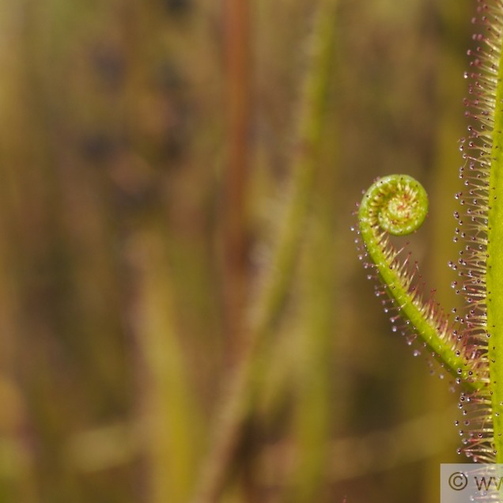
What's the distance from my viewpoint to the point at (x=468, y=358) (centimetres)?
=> 12.6 centimetres or so.
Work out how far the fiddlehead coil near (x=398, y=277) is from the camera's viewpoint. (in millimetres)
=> 124 millimetres from the camera.
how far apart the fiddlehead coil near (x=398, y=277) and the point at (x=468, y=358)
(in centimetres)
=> They're about 1.2 centimetres apart.
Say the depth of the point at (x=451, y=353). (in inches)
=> 4.9 inches.
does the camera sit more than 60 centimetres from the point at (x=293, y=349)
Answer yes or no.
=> No.
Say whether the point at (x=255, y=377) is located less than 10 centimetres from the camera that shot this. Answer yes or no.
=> No.
